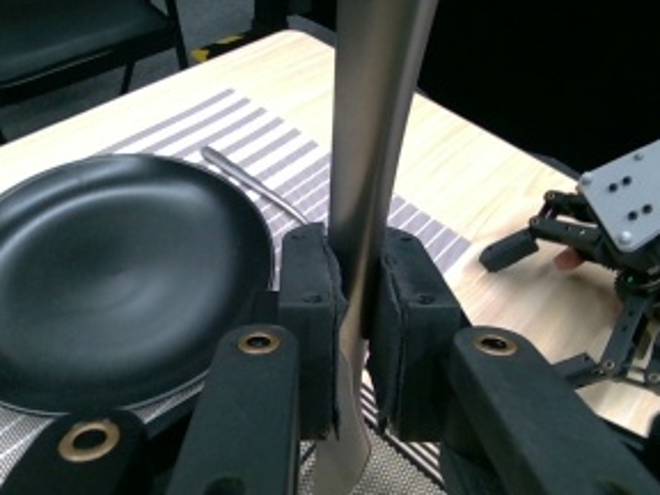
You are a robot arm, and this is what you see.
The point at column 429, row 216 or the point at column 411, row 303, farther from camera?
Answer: point at column 429, row 216
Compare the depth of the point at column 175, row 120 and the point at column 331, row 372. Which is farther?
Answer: point at column 175, row 120
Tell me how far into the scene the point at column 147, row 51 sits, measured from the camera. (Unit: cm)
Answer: 101.4
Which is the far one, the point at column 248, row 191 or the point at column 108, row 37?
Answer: point at column 108, row 37
